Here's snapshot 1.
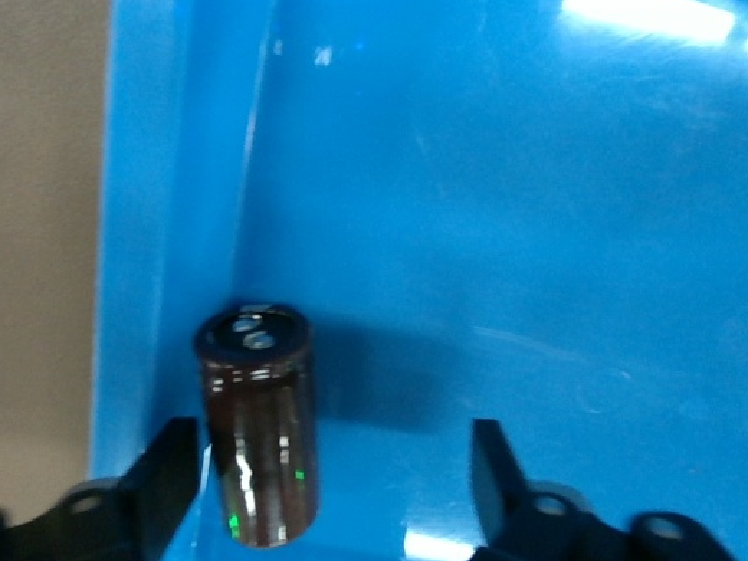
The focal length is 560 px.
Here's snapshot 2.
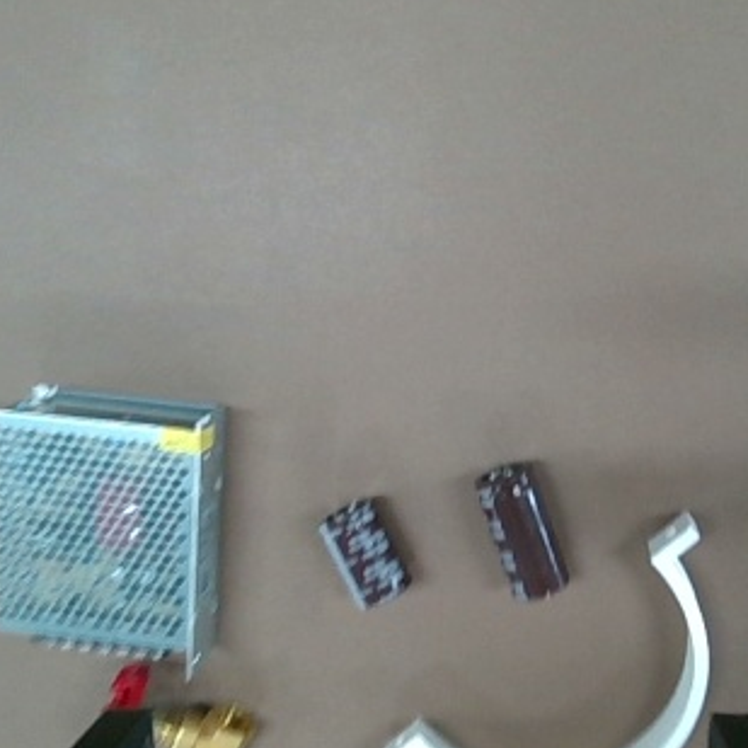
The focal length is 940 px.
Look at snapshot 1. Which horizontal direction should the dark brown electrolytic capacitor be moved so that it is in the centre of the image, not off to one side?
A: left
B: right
B
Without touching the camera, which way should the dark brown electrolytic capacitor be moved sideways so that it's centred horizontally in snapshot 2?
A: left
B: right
A
